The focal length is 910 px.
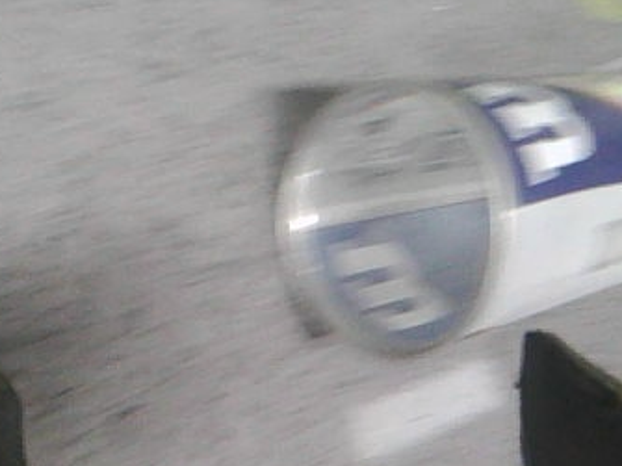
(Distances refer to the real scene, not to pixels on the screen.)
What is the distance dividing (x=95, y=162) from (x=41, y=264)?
0.031m

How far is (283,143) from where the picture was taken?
0.272m

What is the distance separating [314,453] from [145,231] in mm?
80

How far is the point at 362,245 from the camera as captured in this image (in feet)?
0.826

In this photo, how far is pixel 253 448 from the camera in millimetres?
245

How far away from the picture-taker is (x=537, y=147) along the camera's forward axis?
23.0cm

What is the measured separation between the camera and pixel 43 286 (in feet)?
0.696

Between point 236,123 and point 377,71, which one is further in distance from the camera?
point 377,71

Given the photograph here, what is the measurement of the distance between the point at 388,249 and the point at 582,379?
0.469 feet

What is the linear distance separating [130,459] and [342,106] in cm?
10.9

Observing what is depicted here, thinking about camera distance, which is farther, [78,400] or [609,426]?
[78,400]

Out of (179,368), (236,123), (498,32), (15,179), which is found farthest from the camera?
(498,32)

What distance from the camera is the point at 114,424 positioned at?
0.715 ft

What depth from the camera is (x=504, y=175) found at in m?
0.219

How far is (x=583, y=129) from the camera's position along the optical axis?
9.74 inches

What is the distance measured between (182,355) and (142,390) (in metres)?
0.015

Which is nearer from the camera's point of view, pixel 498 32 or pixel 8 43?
pixel 8 43

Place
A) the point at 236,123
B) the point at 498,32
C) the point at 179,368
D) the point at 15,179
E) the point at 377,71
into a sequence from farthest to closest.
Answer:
the point at 498,32, the point at 377,71, the point at 236,123, the point at 179,368, the point at 15,179

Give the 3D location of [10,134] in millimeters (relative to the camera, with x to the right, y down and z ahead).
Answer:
(-72, -23, 213)

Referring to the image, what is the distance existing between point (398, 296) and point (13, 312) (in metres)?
0.101

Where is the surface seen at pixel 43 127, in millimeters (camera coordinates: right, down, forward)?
(-65, -26, 220)

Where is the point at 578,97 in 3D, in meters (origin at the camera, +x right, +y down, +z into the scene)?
(0.074, -0.038, 0.256)

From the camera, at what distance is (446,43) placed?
0.340m
